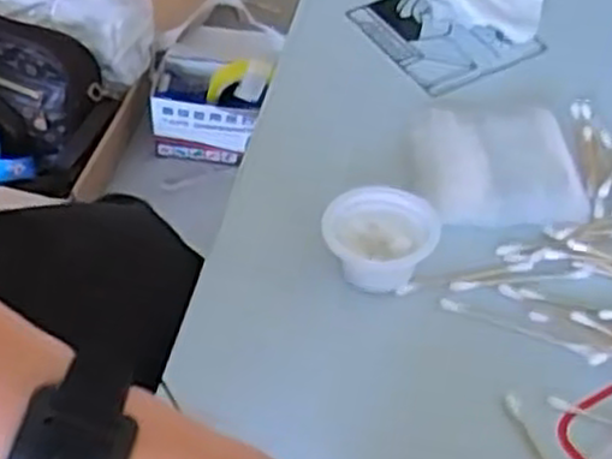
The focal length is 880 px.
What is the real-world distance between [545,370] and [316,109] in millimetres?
194

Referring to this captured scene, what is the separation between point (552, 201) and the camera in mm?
466

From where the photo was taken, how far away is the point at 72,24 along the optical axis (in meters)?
1.01

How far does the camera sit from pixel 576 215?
466 millimetres

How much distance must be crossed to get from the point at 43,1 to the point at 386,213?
28.53 inches

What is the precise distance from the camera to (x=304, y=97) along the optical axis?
0.52 metres

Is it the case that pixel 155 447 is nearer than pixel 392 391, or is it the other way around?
pixel 155 447

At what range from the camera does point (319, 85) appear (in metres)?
0.53

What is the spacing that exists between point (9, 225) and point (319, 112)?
19.8 centimetres

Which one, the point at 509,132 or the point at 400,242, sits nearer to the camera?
the point at 400,242

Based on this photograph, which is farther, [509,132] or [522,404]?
[509,132]

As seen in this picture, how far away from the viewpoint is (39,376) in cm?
27.5

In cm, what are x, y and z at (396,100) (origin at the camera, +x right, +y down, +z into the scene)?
(5.1, -7.6, 51.9)

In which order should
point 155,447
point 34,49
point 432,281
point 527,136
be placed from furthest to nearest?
point 34,49, point 527,136, point 432,281, point 155,447

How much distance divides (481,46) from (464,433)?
26.7 centimetres

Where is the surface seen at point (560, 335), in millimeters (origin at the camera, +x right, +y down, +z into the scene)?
(119, 50, 430)

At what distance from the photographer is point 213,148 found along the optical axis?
1076 mm

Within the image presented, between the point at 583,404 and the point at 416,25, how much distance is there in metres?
0.27

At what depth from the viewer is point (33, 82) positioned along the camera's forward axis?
3.194 feet

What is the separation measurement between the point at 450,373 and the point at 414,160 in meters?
0.12

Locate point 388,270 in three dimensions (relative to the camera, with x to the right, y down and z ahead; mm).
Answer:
(38, 19, 418)

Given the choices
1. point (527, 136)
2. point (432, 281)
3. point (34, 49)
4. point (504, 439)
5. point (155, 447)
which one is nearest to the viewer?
point (155, 447)

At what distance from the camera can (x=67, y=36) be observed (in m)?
1.00
